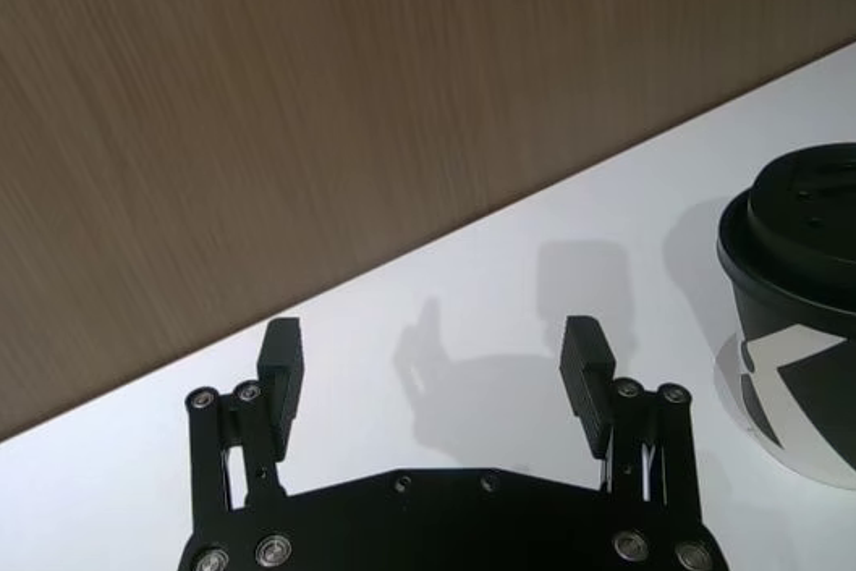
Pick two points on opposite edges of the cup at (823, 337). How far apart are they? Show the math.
Physical size ≈ 12.4 cm
Edge pixels: (823, 146), (823, 481)
Apparent size = 481 − 146 = 335 px
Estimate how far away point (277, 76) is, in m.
0.352
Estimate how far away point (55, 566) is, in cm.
27.9
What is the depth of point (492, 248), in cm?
41.6
